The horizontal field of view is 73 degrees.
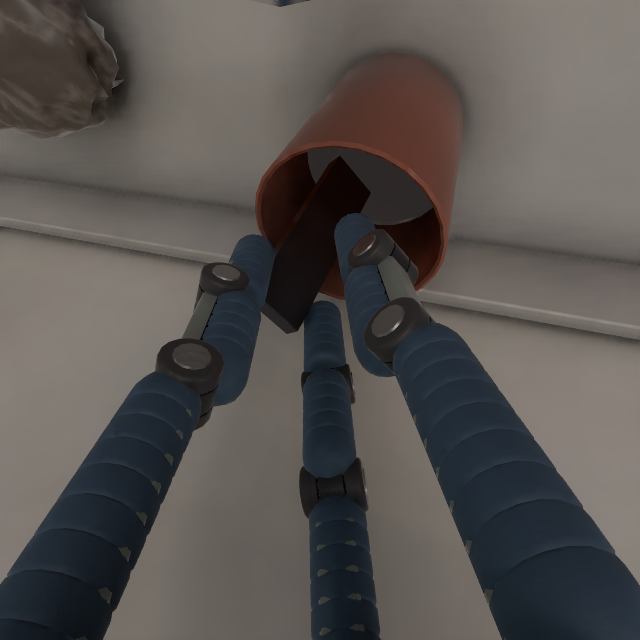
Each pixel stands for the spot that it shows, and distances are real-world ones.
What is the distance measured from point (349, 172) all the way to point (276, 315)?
0.089 m

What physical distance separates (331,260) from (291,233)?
0.023 metres

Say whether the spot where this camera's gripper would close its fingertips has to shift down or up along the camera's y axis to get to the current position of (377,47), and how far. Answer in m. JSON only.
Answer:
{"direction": "up", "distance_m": 0.116}

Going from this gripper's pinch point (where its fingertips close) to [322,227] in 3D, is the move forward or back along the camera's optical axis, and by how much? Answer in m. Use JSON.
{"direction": "forward", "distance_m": 0.030}

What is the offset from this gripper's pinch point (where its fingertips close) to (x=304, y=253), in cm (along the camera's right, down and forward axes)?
(-0.3, -1.4, 2.0)

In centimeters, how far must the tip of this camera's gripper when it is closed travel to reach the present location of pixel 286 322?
2.0

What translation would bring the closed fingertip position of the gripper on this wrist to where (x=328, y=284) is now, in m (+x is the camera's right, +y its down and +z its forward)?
(0.008, -0.003, 0.043)

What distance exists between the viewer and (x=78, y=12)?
0.217 meters

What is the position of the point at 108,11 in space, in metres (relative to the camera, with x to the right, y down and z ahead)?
(-0.114, -0.167, 0.235)

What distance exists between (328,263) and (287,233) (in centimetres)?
2.3

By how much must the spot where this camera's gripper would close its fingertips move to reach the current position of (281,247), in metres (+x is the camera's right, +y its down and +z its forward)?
(-0.012, -0.016, 0.013)

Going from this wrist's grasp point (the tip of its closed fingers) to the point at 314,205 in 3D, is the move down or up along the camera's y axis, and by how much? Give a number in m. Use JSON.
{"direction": "up", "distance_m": 0.037}

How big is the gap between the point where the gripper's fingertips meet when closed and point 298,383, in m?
0.079

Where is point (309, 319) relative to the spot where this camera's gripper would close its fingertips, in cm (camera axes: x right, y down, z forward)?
(-0.1, 1.4, 1.1)

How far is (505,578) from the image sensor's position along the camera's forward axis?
48mm

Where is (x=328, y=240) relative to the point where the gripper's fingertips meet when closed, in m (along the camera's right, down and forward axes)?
(0.007, -0.022, 0.031)

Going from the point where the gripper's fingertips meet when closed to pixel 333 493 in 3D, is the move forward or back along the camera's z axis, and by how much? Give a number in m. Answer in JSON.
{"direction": "back", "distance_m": 0.048}

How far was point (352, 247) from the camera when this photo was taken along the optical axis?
0.445ft

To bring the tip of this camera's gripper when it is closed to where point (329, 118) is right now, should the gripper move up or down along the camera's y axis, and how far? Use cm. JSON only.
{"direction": "up", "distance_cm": 6.1}

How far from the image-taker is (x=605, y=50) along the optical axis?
182mm
